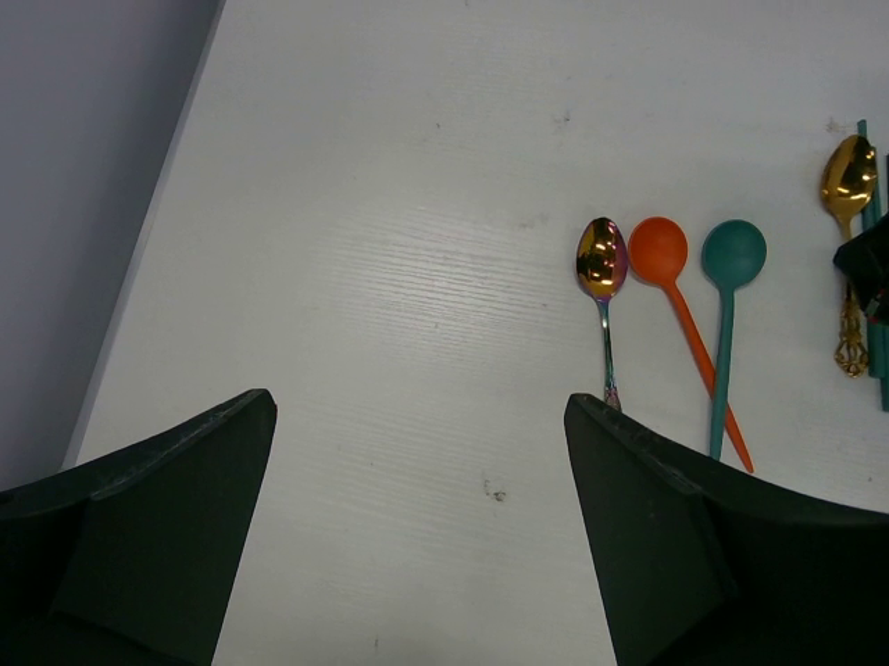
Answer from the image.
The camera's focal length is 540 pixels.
The distance between the lens and the orange spoon at column 659, row 246 is 355 mm.
The fingertips lie closer to one of the teal spoon at column 732, row 257 and the iridescent spoon at column 603, row 262: the iridescent spoon.
The arm's lateral step to align the jaws with the orange spoon at column 659, row 246 is 149 mm to the right.
